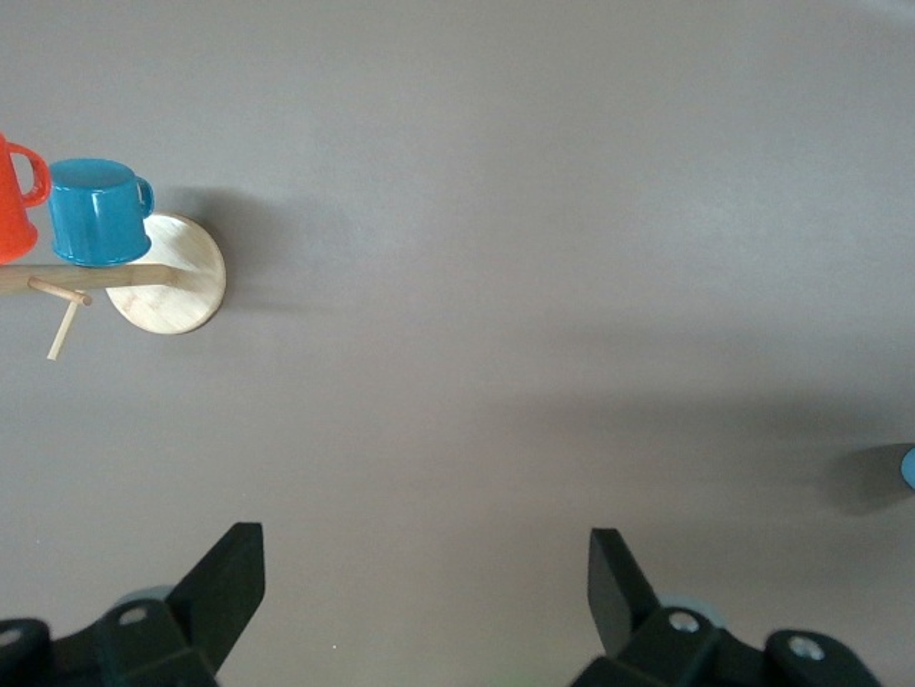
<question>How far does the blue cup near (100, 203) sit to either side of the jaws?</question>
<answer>11.1 in left</answer>
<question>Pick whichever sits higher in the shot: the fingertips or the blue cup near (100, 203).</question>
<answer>the blue cup near (100, 203)</answer>
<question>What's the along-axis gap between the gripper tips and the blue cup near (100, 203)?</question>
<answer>11.5 in</answer>
